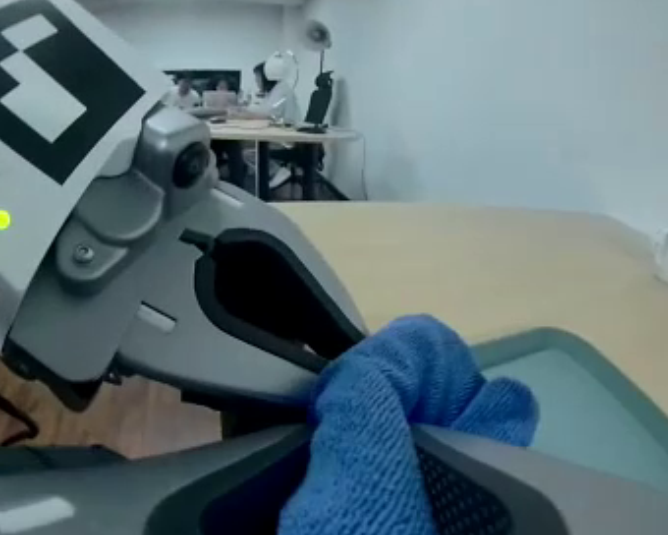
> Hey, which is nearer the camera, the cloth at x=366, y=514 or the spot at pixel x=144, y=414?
cloth at x=366, y=514
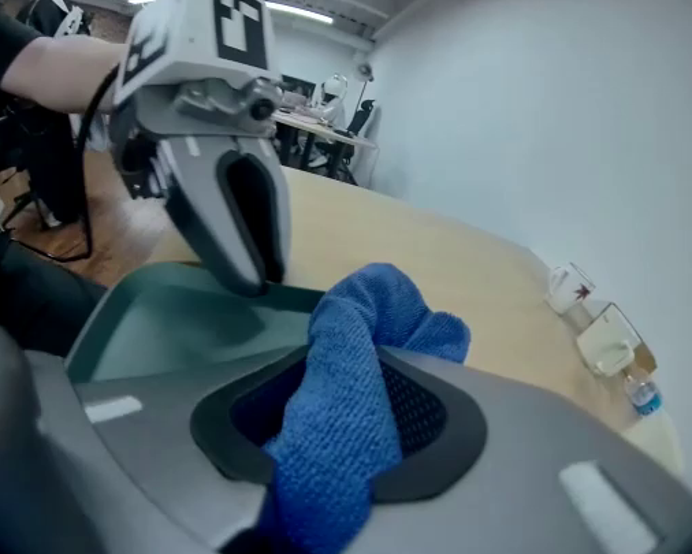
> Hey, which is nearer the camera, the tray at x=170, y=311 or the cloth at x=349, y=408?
cloth
